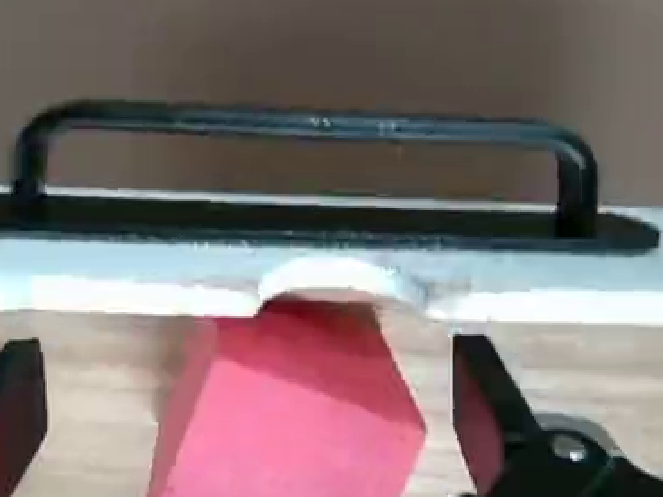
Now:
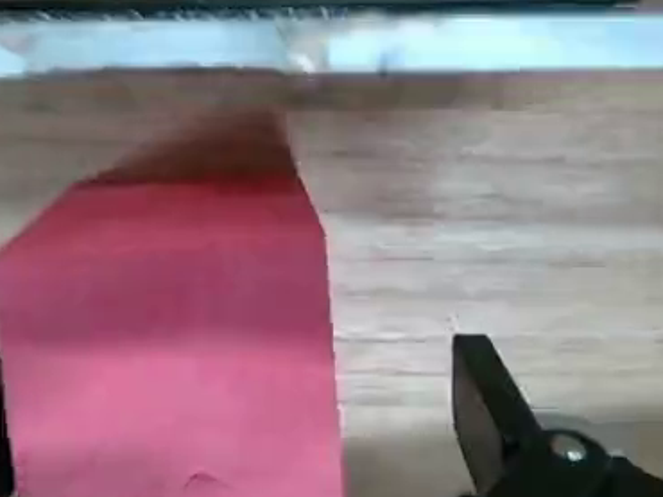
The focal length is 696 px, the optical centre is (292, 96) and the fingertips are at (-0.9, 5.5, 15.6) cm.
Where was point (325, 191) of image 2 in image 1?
[401, 336]
